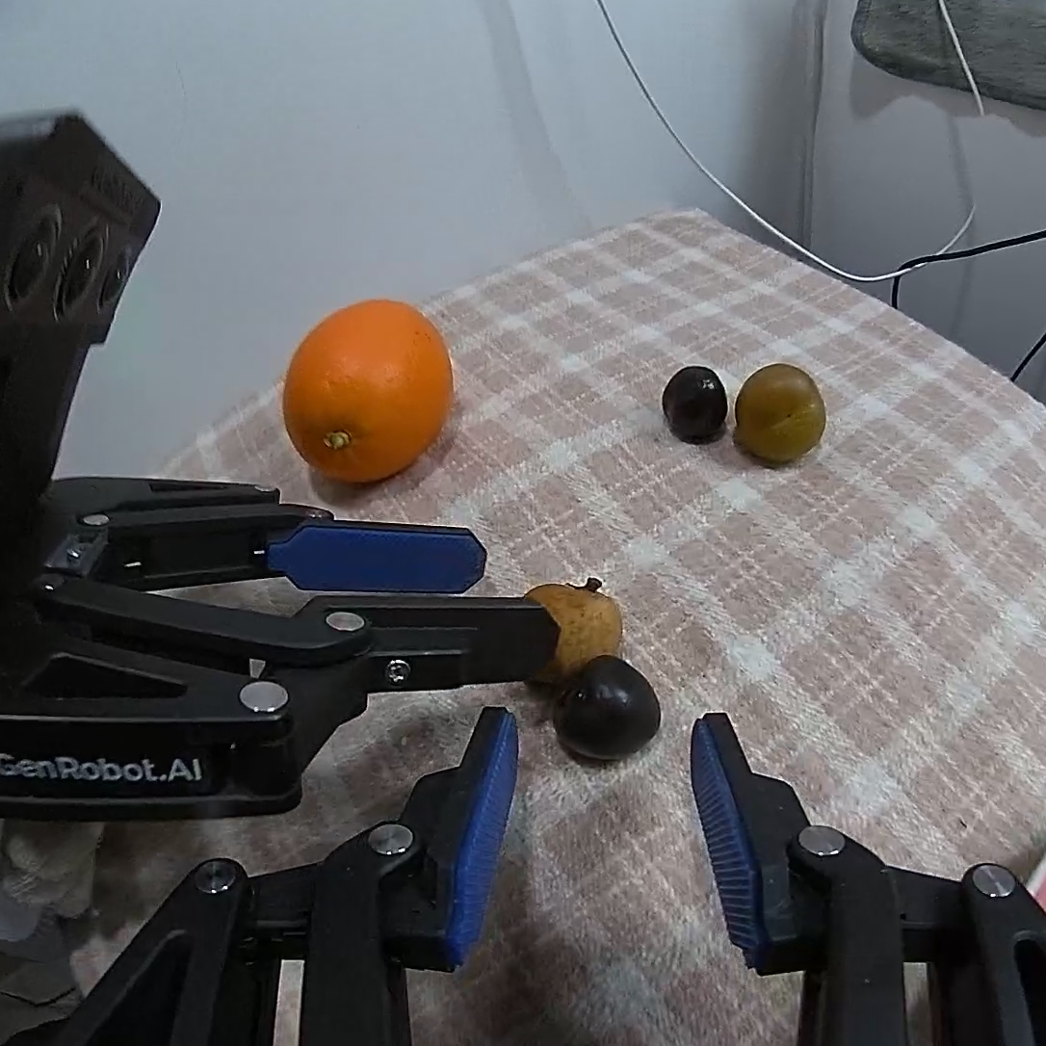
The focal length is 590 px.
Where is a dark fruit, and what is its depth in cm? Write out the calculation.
Position in the image: (606, 715)
Endpoints: (570, 750), (643, 677)
Size in pixels = sqrt((643 - 570)**2 + (750 - 677)**2) = 103 px
Physical size ~ 2.5 cm
Distance from the camera = focal length * physical size / size in pixels = 590 * 2.5 / 103 = 14.3 cm
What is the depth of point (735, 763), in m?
0.100
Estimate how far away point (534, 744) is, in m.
0.151
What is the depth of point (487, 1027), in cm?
10.8
